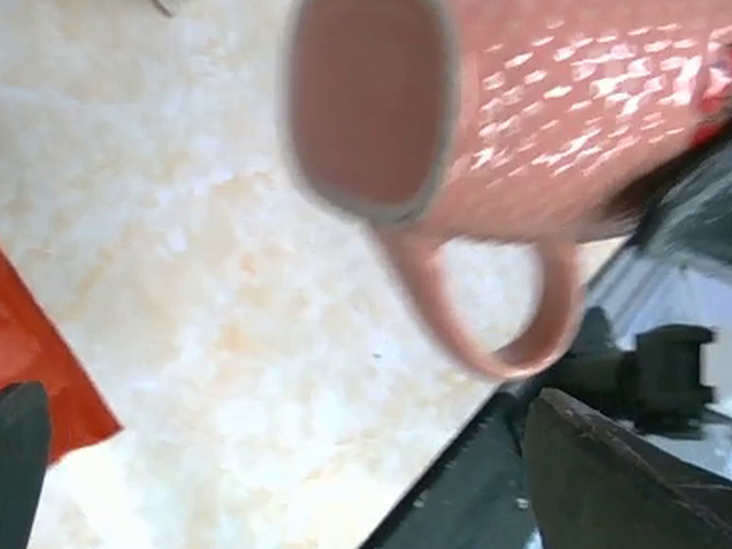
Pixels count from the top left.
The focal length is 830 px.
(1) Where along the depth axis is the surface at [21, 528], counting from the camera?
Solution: roughly 12.9 centimeters
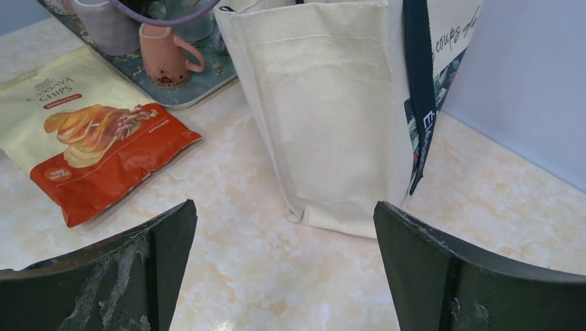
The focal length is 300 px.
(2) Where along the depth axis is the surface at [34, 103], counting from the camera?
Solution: roughly 41.3 centimeters
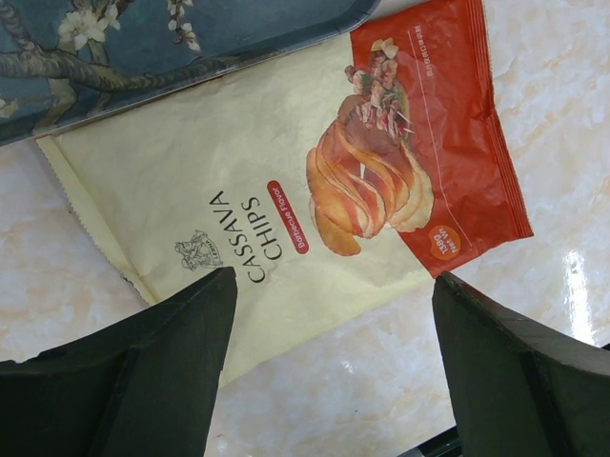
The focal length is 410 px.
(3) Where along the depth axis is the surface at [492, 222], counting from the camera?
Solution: roughly 31.4 centimeters
